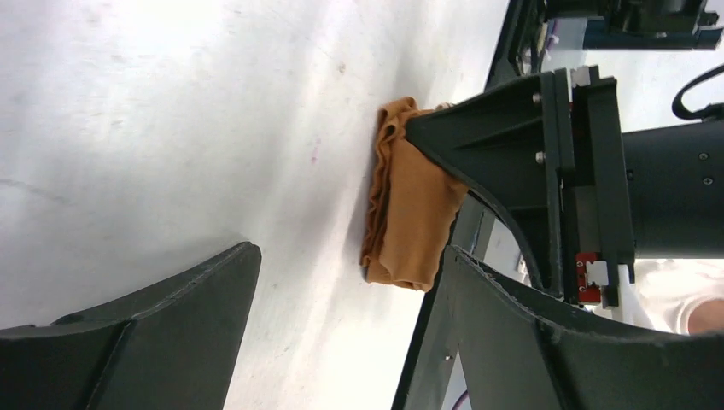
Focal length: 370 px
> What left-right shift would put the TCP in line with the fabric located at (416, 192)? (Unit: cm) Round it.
right by 3 cm
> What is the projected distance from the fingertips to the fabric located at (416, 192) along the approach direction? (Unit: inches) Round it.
approximately 2 in
